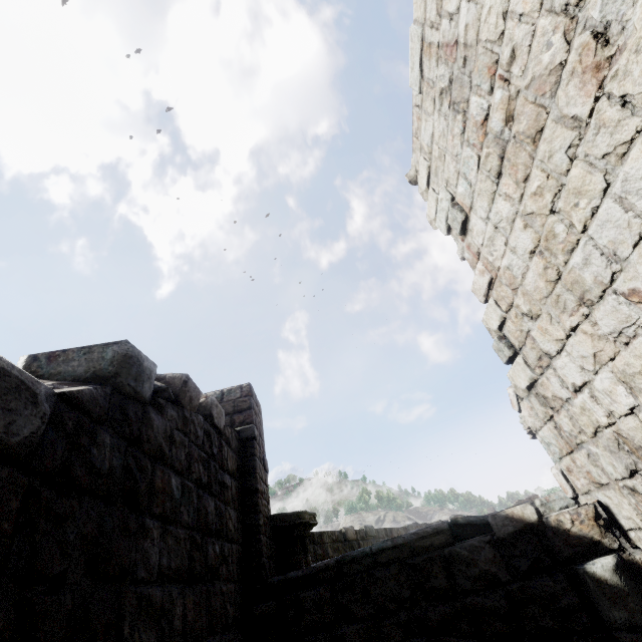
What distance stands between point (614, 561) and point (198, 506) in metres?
4.50

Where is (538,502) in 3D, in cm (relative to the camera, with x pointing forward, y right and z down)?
(520, 352, 293)

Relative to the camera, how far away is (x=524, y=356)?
4301mm

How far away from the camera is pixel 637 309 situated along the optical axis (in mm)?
2533

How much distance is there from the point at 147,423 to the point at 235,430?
3408 millimetres

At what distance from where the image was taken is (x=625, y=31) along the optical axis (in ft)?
6.66

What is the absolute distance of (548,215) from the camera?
10.2 feet

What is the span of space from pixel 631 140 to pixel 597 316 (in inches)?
57.3

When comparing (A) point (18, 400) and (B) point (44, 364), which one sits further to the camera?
(B) point (44, 364)

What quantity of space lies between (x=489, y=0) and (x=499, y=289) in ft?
9.96

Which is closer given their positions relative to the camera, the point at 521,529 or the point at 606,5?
the point at 606,5

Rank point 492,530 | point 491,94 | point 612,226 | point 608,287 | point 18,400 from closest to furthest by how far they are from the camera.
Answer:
point 18,400 → point 612,226 → point 608,287 → point 491,94 → point 492,530

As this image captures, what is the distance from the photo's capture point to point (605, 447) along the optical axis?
3.36m

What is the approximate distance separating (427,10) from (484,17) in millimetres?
1251

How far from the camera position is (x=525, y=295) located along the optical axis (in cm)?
387

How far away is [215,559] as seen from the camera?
13.4 feet

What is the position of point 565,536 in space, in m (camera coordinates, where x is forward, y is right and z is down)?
(3.64, 2.77, 2.44)

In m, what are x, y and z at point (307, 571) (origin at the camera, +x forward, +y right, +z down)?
(5.09, -0.21, 3.97)

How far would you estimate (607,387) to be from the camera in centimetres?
308

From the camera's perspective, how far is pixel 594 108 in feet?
7.78

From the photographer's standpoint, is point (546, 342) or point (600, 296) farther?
point (546, 342)

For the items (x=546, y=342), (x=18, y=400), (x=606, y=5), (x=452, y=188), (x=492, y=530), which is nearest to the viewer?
(x=18, y=400)

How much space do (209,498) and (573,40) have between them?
5.88m
